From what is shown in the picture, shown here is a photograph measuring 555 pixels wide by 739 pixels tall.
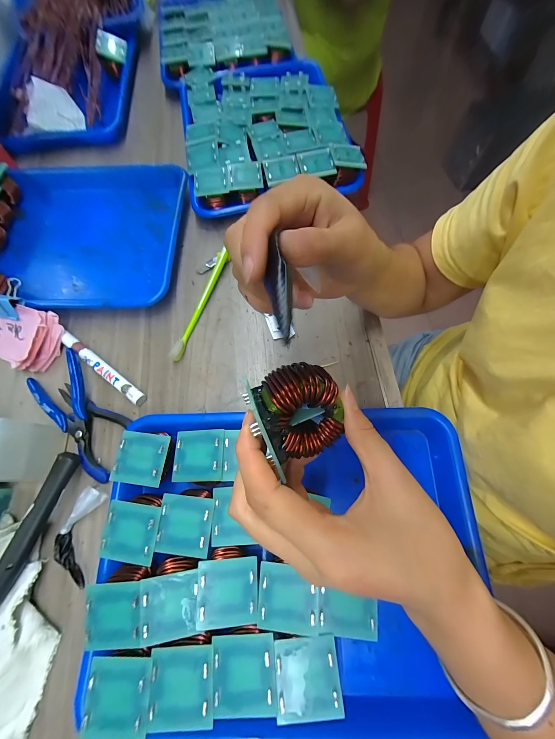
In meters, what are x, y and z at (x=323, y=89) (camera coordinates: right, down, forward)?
(0.073, -0.442, 0.440)

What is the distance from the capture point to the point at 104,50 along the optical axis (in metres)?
0.57

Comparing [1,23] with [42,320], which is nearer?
[42,320]

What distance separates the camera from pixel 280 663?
7.93 inches

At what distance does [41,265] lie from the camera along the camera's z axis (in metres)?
0.41

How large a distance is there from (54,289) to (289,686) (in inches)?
20.13

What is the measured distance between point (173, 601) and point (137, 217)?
0.49m

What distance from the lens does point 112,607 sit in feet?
0.71

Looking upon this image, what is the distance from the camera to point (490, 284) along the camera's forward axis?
239 mm

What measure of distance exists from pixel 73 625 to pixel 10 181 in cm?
61.1

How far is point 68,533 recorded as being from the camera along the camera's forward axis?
0.28 m

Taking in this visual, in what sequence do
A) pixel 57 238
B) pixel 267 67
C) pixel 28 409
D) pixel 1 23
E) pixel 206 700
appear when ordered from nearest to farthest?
pixel 206 700, pixel 28 409, pixel 57 238, pixel 267 67, pixel 1 23

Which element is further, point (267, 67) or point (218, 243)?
point (267, 67)

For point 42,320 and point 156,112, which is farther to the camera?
point 156,112

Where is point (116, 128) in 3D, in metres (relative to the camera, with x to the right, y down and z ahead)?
(-0.291, -0.436, 0.504)

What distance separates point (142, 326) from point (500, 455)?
39.6 cm

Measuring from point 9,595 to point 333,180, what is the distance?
0.58 meters

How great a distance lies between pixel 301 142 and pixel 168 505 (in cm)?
48.8

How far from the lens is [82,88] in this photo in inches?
21.18

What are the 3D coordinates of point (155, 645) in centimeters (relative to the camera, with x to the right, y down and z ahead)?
(-9.2, 20.8, 21.0)

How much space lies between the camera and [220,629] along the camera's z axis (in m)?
0.21

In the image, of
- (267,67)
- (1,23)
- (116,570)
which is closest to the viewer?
(116,570)

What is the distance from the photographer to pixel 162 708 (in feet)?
0.65
